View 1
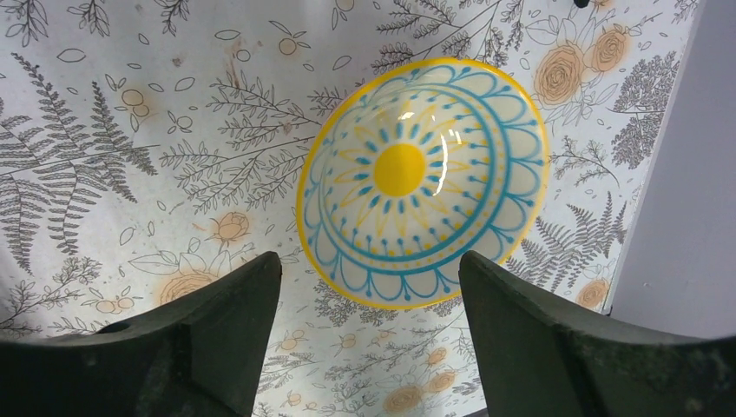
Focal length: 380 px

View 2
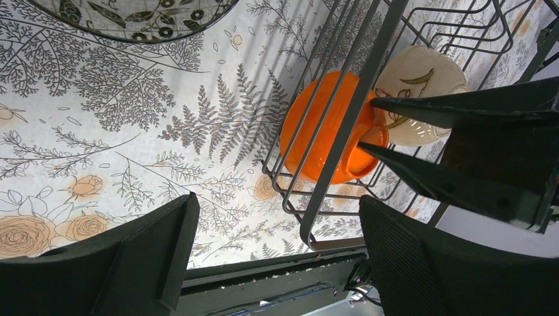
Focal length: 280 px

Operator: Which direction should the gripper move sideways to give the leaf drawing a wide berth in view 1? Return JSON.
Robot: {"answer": "left"}
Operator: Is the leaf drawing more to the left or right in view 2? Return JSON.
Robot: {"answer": "left"}
